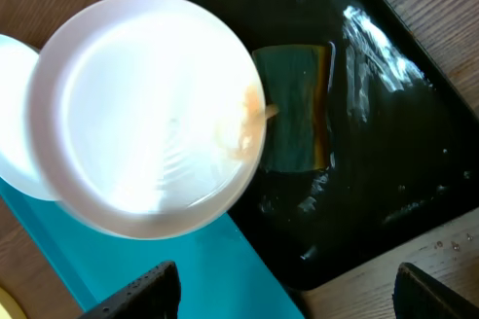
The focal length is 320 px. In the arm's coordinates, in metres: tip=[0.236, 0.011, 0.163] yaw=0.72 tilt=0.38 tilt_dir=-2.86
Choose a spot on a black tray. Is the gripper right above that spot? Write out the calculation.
Black tray: pixel (395, 158)
Where the gripper would land: (359, 156)
Offset right in the picture ≈ 0.027 m
Offset up in the picture ≈ 0.002 m
Picture right, in the arm's axes = (cos(yaw), sin(yaw)) = (cos(0.72), sin(0.72)) = (0.752, 0.659)
Picture up, in the arm's axes = (-sin(yaw), cos(yaw)) = (-0.659, 0.752)
Move = offset right · picture right + offset up · picture up = 0.027 · (0.752, 0.659) + 0.002 · (-0.659, 0.752) = (0.019, 0.019) m
New position = tip + move = (0.236, 0.011) + (0.019, 0.019) = (0.255, 0.030) m
Length of the move = √(0.019² + 0.019²) = 0.027 m
Lined up (within 0.02 m)? 0.027 ≥ 0.02, so no
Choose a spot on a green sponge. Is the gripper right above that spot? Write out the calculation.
Green sponge: pixel (293, 109)
Where the gripper would land: (359, 156)
Offset right in the picture ≈ -0.048 m
Offset up in the picture ≈ 0.037 m
Picture right, in the arm's axes = (cos(yaw), sin(yaw)) = (cos(0.72), sin(0.72)) = (0.752, 0.659)
Picture up, in the arm's axes = (-sin(yaw), cos(yaw)) = (-0.659, 0.752)
Move = offset right · picture right + offset up · picture up = -0.048 · (0.752, 0.659) + 0.037 · (-0.659, 0.752) = (-0.060, -0.004) m
New position = tip + move = (0.236, 0.011) + (-0.060, -0.004) = (0.176, 0.007) m
Length of the move = √((-0.060)² + (-0.004)²) = 0.060 m
Lined up (within 0.02 m)? 0.060 ≥ 0.02, so no
